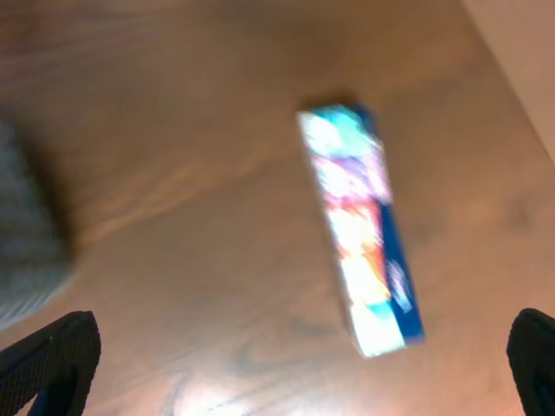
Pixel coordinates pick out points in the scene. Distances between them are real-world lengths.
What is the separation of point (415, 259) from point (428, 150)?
142 mm

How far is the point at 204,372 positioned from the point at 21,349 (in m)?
0.40

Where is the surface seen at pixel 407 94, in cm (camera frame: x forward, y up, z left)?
(48.1, 15.0, -17.2)

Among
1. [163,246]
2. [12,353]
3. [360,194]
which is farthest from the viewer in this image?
[163,246]

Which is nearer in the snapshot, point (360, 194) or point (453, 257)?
point (360, 194)

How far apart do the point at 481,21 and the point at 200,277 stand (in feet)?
1.66

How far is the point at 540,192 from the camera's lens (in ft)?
1.54

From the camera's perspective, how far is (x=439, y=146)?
47.4 cm

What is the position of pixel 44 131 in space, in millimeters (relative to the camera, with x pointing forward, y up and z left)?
(465, 91, 275)

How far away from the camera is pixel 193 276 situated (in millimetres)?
448

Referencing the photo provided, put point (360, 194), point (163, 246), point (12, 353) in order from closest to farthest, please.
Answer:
point (12, 353)
point (360, 194)
point (163, 246)

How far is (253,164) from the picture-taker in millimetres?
466

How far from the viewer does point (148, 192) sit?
0.46 metres

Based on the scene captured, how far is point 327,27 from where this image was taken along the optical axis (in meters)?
0.49

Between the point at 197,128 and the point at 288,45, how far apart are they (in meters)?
0.16

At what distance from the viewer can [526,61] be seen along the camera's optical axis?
46.7 cm

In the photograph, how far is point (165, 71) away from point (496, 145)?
0.44m

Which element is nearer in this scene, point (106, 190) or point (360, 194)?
point (360, 194)

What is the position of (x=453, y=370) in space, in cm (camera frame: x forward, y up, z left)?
(44.0, -19.9, -21.5)

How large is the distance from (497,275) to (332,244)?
21.7 cm

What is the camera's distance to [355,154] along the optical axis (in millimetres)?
411

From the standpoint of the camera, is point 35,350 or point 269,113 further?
point 269,113

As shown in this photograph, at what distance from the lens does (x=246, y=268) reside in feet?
1.48
